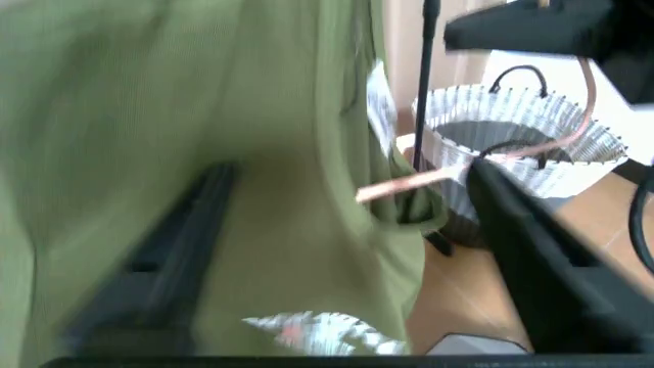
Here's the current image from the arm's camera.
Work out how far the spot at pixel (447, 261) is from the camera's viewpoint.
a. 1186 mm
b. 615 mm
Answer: a
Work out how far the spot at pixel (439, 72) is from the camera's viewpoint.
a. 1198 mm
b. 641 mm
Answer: a
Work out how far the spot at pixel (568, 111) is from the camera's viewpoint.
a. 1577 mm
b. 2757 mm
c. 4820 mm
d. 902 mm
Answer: d
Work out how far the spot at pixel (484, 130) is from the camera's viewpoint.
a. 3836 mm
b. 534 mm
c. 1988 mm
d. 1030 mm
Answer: d
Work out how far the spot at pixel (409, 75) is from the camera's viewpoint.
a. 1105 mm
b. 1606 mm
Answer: a
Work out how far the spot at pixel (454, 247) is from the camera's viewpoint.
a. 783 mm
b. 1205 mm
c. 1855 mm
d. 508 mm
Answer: b
